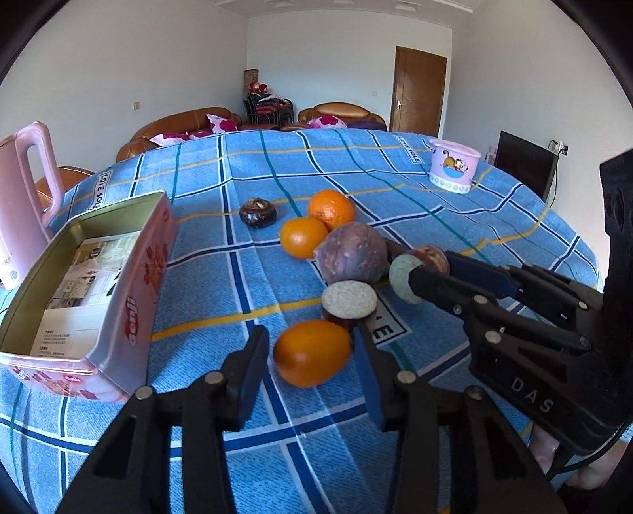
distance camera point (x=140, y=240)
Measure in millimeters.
Depth: 145 mm.
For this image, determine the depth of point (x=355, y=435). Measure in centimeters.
9.7 cm, roughly.
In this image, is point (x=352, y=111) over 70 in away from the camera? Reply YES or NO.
YES
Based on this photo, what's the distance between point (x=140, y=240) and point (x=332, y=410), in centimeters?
Roughly 16.8 cm.
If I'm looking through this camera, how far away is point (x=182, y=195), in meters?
0.305 m or so.
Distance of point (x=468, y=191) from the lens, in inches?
14.6 in.
